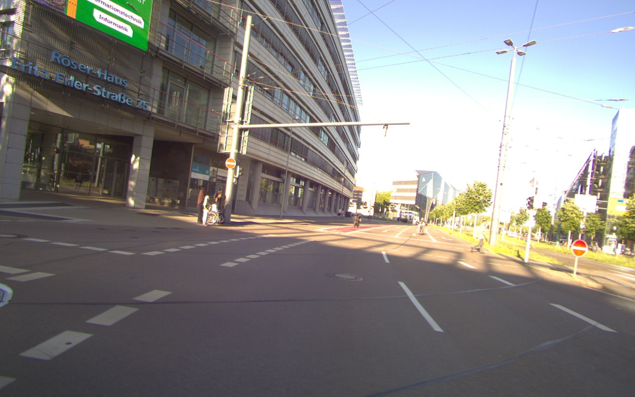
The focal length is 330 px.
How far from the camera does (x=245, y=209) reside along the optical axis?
1029 inches

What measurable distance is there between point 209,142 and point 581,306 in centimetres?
2023

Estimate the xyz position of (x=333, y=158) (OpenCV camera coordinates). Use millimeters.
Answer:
(2180, -6809, 47669)

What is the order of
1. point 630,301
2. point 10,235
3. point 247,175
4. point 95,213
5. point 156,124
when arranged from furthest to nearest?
point 247,175 → point 156,124 → point 95,213 → point 630,301 → point 10,235

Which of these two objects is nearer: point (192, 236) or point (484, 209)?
point (192, 236)

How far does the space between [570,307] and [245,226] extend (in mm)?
13270

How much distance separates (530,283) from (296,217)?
22121 mm

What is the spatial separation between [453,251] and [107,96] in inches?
714

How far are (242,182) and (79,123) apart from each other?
438 inches

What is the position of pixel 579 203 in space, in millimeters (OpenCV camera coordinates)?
(35152, -436, 43993)

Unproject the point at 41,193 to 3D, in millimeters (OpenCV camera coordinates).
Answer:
(-13142, -620, 15440)

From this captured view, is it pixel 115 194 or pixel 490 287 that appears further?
pixel 115 194

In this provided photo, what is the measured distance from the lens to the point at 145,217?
1388cm

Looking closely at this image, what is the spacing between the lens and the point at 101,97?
15.8 metres

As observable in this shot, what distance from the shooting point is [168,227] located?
11500 millimetres

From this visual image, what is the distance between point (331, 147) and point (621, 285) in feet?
117

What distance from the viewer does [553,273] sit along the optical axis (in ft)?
39.8

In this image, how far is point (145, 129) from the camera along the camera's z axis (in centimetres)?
1772

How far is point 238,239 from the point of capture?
1073 cm

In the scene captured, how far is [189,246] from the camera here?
791 cm

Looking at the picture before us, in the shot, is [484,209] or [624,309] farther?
[484,209]

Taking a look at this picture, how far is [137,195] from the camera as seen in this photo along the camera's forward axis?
17736 millimetres

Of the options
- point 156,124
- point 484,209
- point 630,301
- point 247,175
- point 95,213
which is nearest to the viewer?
point 630,301
